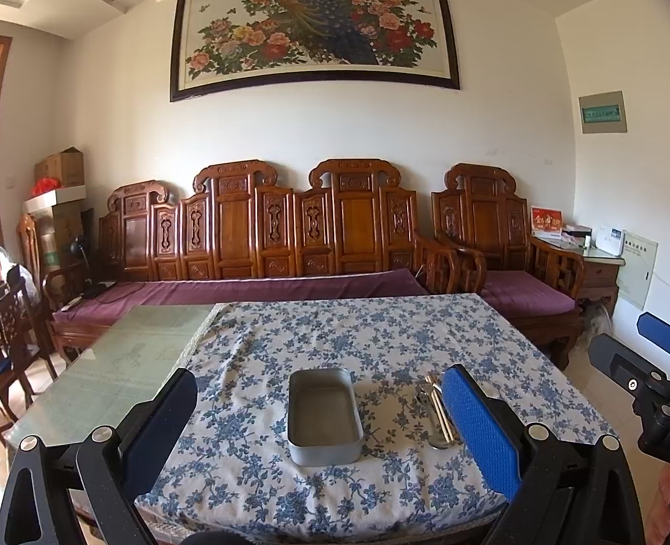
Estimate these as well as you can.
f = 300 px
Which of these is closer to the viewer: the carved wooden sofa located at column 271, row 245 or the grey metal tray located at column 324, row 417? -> Pretty sure it's the grey metal tray.
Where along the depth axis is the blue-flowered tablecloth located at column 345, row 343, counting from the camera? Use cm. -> 80.2 centimeters or so.
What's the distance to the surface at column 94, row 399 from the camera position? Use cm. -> 50.8 centimeters, roughly.
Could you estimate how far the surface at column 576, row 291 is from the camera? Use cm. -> 125.6 centimeters from the camera.
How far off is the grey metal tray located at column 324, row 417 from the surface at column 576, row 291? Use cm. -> That's roughly 152.6 centimeters.
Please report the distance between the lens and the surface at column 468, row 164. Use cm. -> That's 168.3 centimeters.
